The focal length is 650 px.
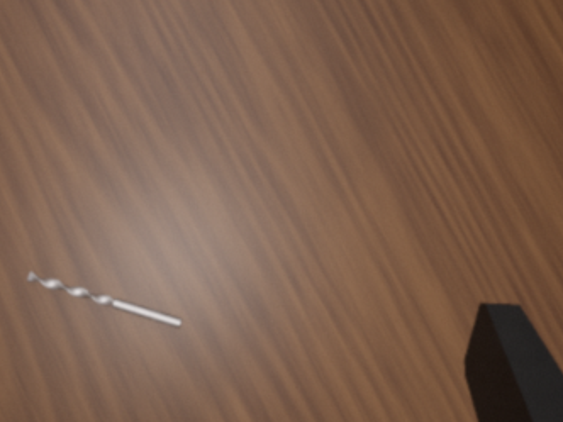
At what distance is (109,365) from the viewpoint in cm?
28.2

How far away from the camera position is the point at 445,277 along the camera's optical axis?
30.4 centimetres

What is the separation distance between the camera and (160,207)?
289 millimetres

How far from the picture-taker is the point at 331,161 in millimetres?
301

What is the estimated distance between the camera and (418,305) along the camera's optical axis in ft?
0.990

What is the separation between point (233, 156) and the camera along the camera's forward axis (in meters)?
0.295

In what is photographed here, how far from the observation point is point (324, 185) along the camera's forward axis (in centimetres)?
30.0

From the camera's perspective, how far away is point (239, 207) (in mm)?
294

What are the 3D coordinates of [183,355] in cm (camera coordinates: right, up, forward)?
(-4.2, -6.1, 28.6)

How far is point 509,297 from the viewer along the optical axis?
308mm
